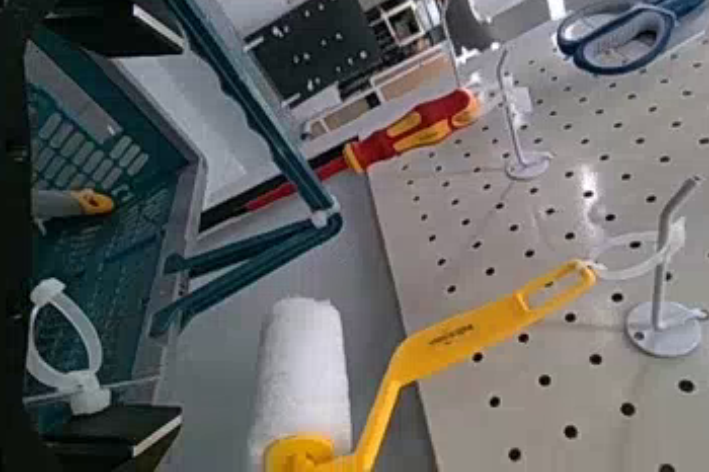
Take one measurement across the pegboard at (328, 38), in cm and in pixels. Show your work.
Physical size ≈ 107.9 cm
Edges: (267, 72), (365, 19)
Apparent size = sqrt((365 - 267)^2 + (72 - 19)^2) = 111 px
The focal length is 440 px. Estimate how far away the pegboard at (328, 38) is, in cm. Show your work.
Distance from the camera = focal length * physical size / apparent size = 440 * 107.9 / 111 = 427.7 cm
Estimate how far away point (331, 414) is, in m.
0.177
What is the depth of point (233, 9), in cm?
418.2
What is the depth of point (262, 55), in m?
4.178
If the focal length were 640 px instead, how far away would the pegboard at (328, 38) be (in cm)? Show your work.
Distance from the camera = focal length * physical size / apparent size = 640 * 107.9 / 111 = 622.1 cm
